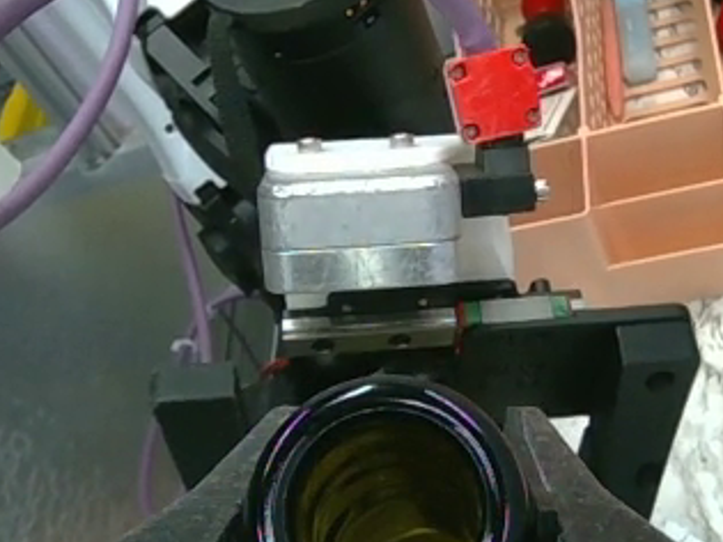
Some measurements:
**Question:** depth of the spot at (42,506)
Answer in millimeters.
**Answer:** ~678 mm

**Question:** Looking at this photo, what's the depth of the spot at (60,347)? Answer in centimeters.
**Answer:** ~78.0 cm

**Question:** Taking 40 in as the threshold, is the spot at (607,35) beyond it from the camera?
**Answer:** no

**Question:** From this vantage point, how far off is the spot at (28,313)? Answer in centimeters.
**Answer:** ~82.8 cm

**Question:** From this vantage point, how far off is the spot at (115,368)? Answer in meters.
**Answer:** ~0.737 m

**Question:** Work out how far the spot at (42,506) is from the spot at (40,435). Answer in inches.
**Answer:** ~2.6 in

